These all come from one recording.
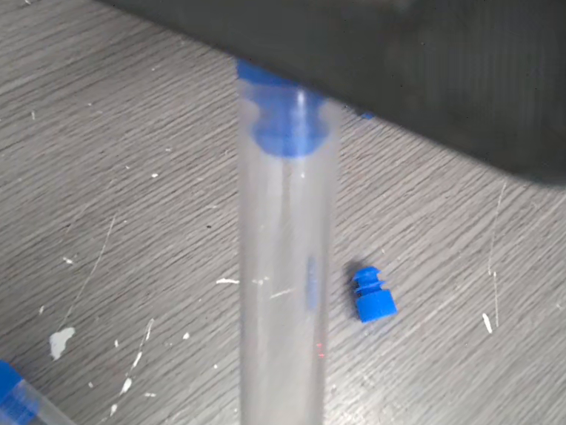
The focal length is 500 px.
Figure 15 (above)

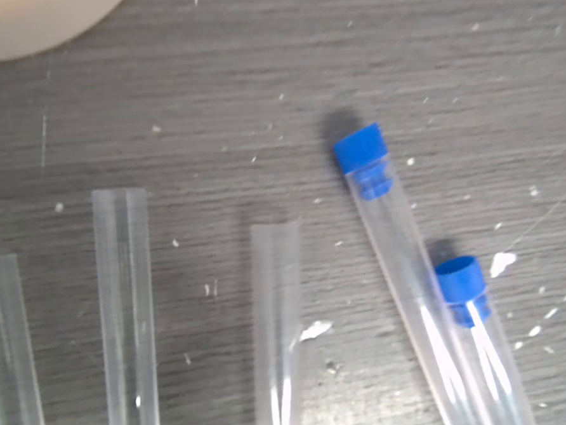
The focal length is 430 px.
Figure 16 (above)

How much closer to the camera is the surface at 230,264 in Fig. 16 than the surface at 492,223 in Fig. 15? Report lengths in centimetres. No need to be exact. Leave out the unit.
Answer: 12
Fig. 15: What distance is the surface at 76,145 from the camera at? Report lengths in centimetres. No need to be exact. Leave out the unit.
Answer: 20
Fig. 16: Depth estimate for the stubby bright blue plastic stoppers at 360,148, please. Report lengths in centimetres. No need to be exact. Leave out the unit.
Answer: 14
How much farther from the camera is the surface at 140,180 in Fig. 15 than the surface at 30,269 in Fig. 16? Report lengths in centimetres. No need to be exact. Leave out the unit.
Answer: 8
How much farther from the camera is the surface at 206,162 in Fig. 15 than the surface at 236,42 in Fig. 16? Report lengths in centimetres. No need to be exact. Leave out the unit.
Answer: 7
